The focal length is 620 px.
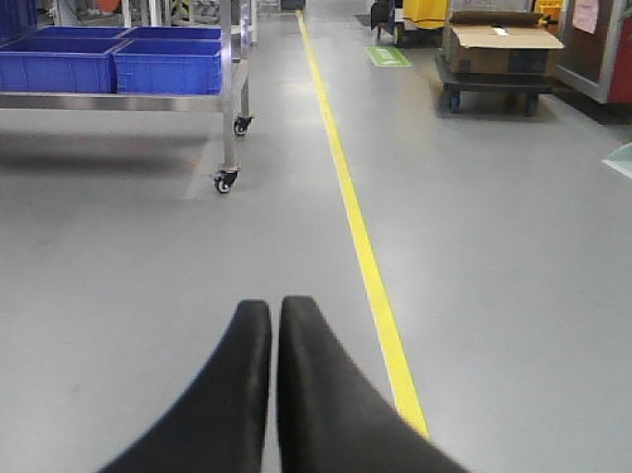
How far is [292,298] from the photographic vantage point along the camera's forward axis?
131mm

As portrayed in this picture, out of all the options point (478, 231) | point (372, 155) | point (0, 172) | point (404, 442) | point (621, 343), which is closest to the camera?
point (404, 442)

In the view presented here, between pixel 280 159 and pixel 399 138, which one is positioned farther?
pixel 399 138

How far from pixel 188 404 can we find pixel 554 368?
66.84 inches

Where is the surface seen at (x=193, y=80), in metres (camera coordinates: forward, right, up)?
(2.375, -0.474, 0.608)

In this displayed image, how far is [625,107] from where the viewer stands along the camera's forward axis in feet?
12.11

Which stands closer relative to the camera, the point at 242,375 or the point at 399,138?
the point at 242,375

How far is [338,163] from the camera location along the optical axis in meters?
2.85

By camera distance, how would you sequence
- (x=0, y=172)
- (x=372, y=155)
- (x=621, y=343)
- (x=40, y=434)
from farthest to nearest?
(x=372, y=155)
(x=0, y=172)
(x=621, y=343)
(x=40, y=434)

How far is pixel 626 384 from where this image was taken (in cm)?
160.2

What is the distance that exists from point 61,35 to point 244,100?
90.6 centimetres

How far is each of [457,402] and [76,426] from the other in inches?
33.70

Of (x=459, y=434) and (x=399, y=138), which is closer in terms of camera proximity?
(x=459, y=434)

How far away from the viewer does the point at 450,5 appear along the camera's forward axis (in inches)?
155.93

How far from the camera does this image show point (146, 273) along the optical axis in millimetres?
1949

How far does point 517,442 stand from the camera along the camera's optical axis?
1414 millimetres

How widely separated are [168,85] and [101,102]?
10.41 inches

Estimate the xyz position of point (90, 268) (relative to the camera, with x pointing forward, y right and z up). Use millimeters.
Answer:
(1960, -712, -100)

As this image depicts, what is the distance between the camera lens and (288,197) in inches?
98.17

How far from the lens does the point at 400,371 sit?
5.230 ft

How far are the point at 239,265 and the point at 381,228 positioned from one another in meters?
0.57

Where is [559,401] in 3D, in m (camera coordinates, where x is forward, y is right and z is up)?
(1.533, 0.560, -0.378)

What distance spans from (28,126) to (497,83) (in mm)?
2527
